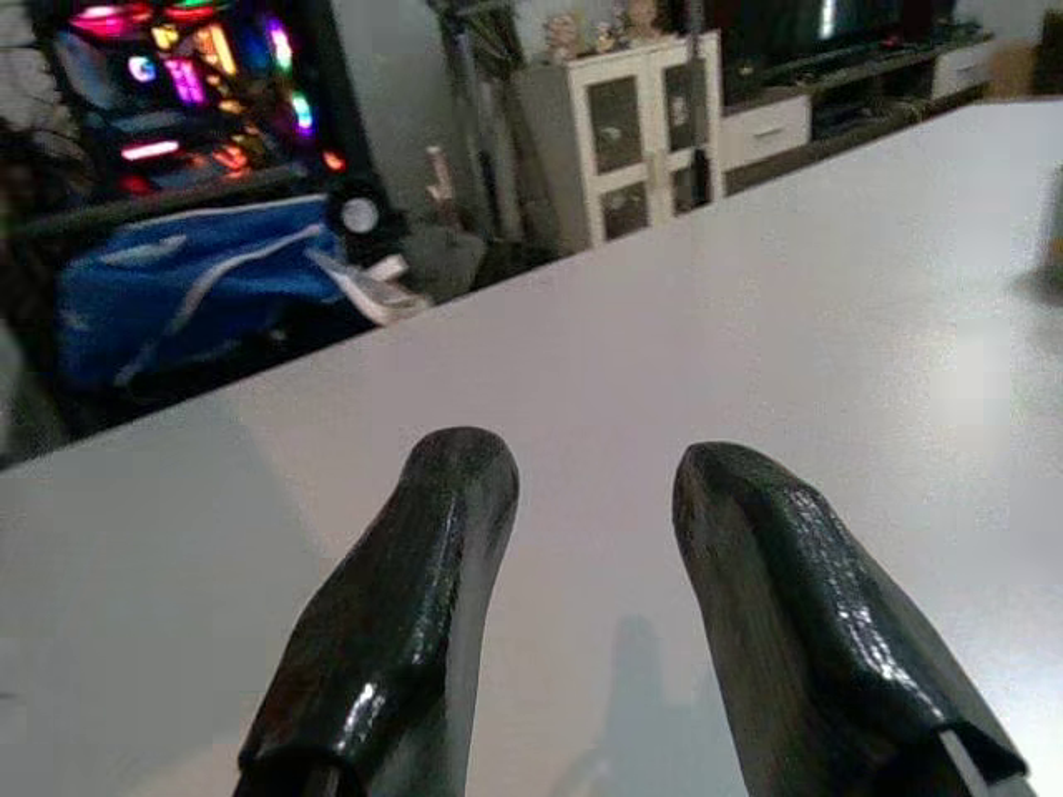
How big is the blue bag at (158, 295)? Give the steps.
Physical span ≈ 28.5 cm
Edge pixels: (59, 326), (338, 240)
Span in pixels = sqrt((338 - 59)^2 + (326 - 240)^2) = 292 px
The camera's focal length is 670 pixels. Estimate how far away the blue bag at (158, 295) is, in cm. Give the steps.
Depth = focal length * physical span / span in pixels = 670 * 28.5 / 292 = 65.4 cm
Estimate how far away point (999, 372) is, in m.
0.405
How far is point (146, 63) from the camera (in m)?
1.023
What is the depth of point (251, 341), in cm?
71.3
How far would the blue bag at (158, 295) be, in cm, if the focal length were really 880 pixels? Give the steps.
Depth = focal length * physical span / span in pixels = 880 * 28.5 / 292 = 85.9 cm
